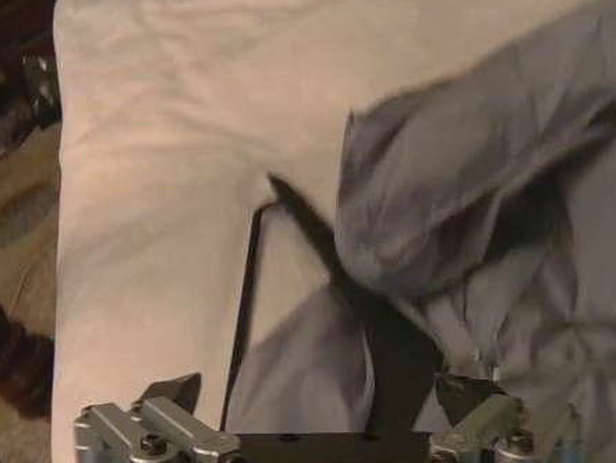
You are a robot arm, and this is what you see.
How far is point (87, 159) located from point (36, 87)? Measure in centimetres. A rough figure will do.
244 centimeters

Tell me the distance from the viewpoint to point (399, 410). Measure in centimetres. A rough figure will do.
29 centimeters

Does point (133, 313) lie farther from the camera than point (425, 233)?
Yes

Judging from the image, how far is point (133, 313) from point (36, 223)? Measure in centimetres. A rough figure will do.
183 centimeters

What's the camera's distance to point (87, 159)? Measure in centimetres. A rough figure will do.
68 centimeters

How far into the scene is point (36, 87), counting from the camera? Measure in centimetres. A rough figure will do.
277 centimeters

